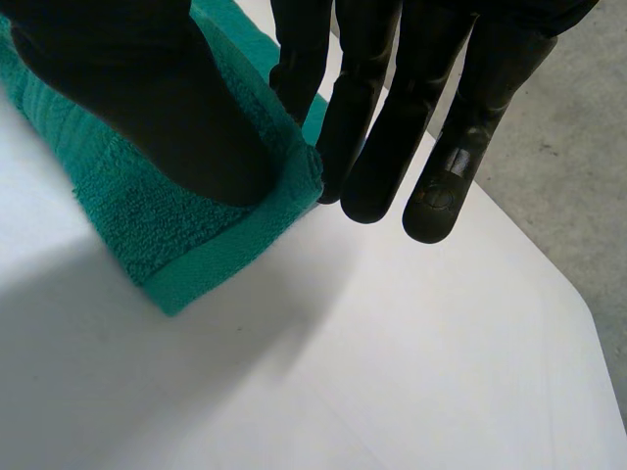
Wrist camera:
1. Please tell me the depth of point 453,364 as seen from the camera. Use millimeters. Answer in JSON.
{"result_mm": 258}
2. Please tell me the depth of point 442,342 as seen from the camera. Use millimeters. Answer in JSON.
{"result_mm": 267}
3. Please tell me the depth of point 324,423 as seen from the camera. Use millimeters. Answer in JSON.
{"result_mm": 171}
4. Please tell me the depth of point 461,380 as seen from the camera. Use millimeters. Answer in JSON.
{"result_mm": 254}
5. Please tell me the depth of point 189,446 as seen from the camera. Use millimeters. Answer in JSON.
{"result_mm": 133}
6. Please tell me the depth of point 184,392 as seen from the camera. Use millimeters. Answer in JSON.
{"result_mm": 143}
